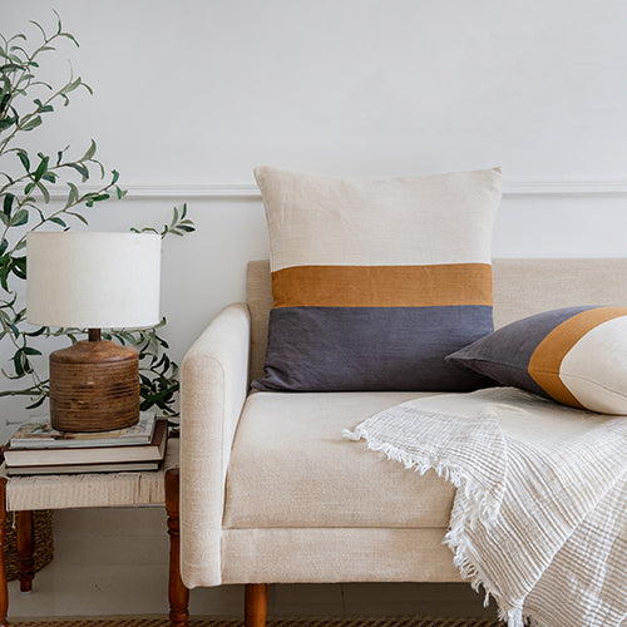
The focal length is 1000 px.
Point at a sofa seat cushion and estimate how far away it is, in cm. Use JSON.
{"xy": [324, 468], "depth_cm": 182.4}
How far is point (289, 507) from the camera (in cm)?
181.9
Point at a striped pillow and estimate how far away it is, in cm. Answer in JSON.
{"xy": [376, 280], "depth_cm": 235.1}
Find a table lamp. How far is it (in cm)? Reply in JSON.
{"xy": [94, 305], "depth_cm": 203.1}
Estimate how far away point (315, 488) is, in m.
1.819
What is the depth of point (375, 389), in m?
2.297
